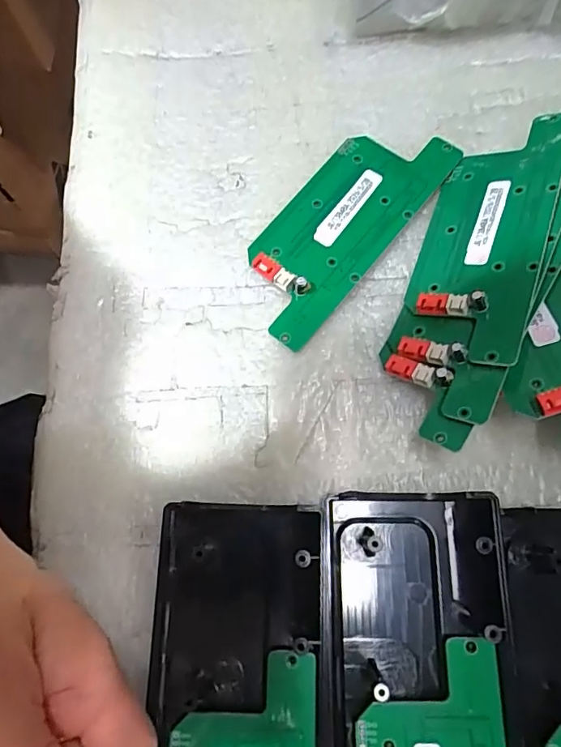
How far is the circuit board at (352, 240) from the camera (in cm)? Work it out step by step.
Opposite edges: (439, 137), (272, 336)
Real size ~ 12.9 cm
Size in pixels = sqrt((439 - 272)**2 + (336 - 137)**2) = 260 px
Focal length ~ 500 px
Depth = focal length * real size / size in pixels = 500 * 12.9 / 260 = 24.8 cm
